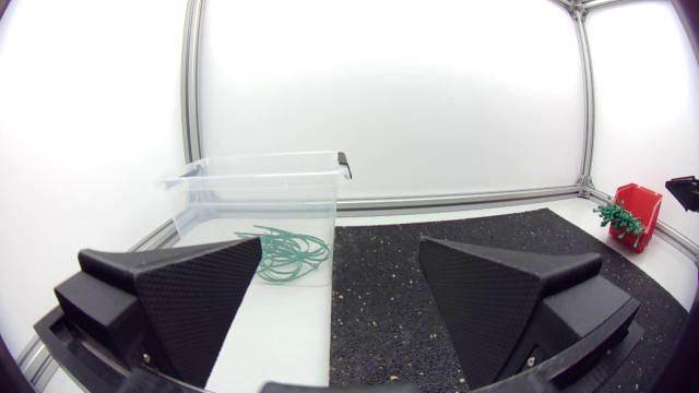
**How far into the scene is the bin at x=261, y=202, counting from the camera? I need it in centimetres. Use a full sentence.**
From where the picture was taken, the bin at x=261, y=202 is about 29.0 centimetres away.

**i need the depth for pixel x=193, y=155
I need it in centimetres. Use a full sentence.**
From where the picture was taken, pixel x=193, y=155 is about 56.7 centimetres away.

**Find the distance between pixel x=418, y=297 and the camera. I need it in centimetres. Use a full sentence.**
Pixel x=418, y=297 appears at a camera distance of 28.7 centimetres.

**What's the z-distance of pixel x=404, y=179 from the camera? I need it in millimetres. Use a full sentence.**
Measured from the camera, pixel x=404, y=179 is 635 millimetres away.

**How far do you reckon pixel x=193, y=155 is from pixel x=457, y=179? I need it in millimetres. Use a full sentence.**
A straight line from pixel x=193, y=155 to pixel x=457, y=179 would be 714 millimetres long.

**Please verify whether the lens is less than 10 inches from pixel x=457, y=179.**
No.

